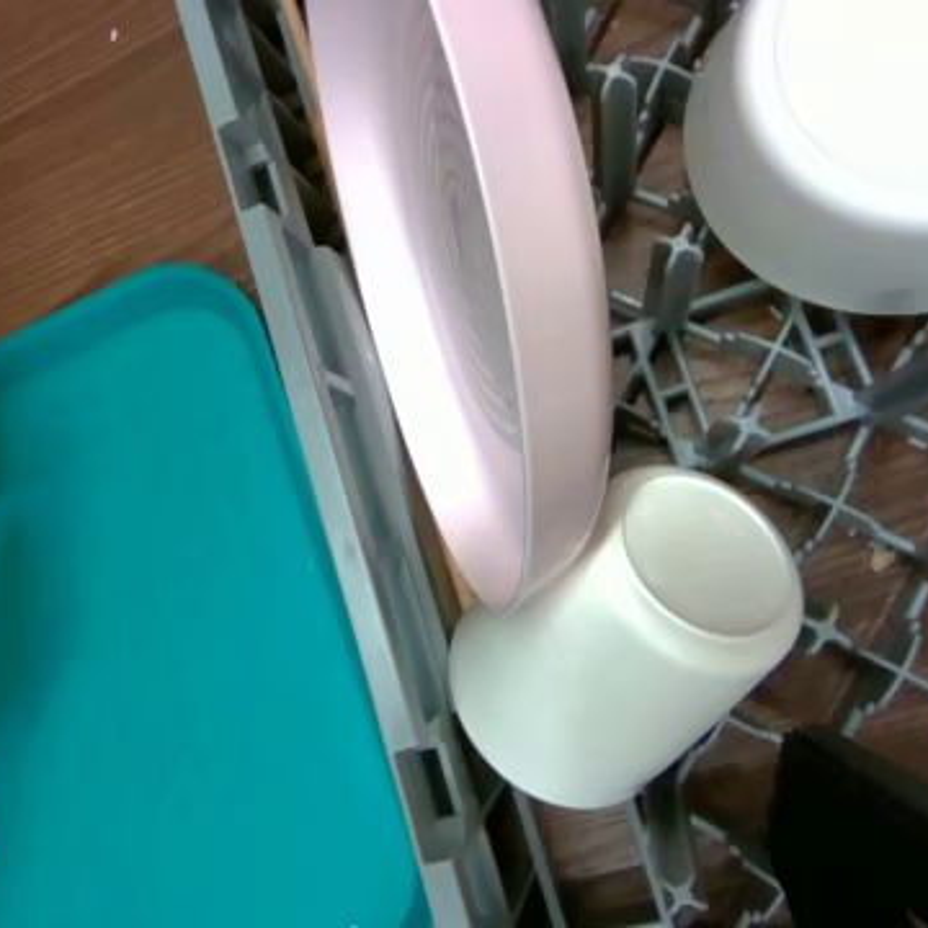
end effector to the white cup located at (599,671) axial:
86 millimeters
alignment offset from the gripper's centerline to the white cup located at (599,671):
53 millimeters to the right, then 55 millimeters down
